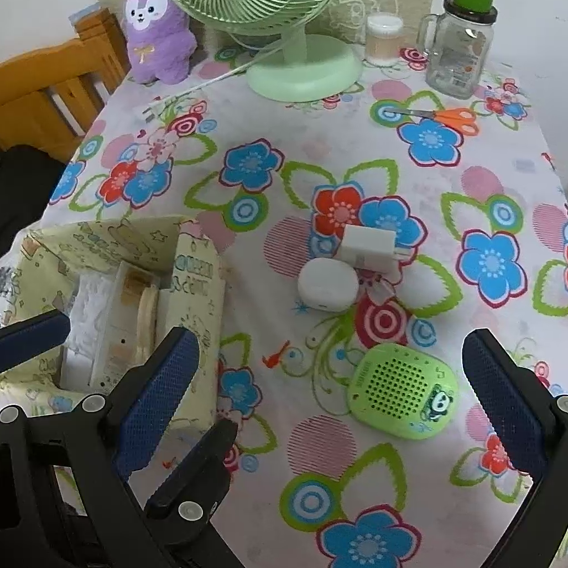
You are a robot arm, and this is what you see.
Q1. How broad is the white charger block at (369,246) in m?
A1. 0.049

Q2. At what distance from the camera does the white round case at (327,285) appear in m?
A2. 0.290

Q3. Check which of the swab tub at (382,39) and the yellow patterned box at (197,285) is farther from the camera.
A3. swab tub

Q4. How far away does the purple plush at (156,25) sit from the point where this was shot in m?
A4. 0.399

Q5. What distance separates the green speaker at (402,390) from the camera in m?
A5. 0.256

